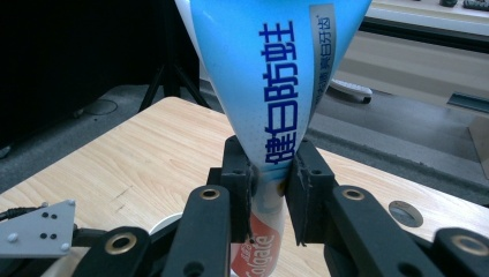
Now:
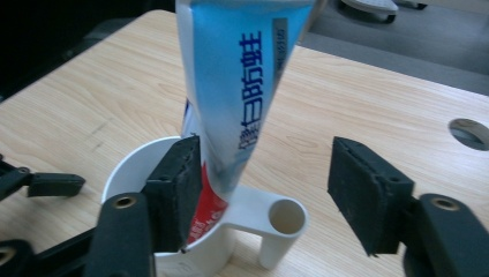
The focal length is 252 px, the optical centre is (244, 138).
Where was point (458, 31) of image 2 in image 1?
[424, 115]
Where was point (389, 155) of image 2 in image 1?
hidden
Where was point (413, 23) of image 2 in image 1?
[386, 105]
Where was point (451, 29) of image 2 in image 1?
[418, 112]
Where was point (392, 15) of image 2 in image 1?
[368, 97]
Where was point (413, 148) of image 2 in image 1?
hidden
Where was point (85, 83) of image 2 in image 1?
[112, 155]
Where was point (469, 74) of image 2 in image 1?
[436, 152]
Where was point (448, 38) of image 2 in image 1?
[416, 120]
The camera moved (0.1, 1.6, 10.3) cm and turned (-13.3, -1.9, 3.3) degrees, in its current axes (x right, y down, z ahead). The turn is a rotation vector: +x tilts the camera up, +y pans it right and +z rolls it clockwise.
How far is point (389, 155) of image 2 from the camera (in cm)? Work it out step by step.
Same point in image 1: hidden, so can't triangulate
Estimated depth: about 27.6 cm
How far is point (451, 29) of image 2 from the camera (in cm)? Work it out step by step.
Same point in image 1: (418, 112)
Lens distortion: small
Corrected for the turn = (418, 112) rotated by (13.3, 1.9, -3.3) degrees = (438, 37)
Shift in x = 438 - 451 = -13 px
Pixels from centre = 438 - 244 = 194 px
Depth = (focal length * move right - pixels from centre * move ahead) / shift = (252 * 0.1 - 194 * 10.3) / (-13) = (25.2 - 1998.2) / (-13) = -1973 / (-13) = 151.8 cm
